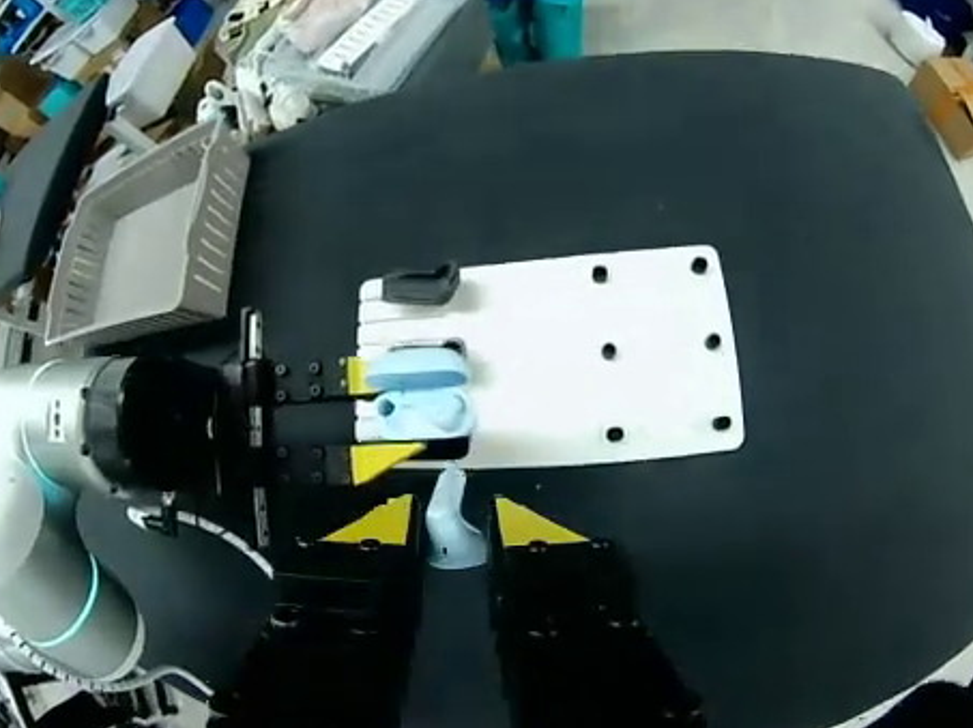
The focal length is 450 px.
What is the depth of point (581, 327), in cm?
32.8
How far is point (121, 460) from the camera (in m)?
0.151
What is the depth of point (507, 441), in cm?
32.2
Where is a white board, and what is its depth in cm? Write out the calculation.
Location: (535, 325)
Edge pixels: (538, 260), (559, 465)
Size in the image = sqrt((559 - 538)^2 + (465 - 260)^2) = 206 px
Physical size ≈ 15.7 cm
Depth = focal length * physical size / size in the image = 450 * 15.7 / 206 = 34.3 cm
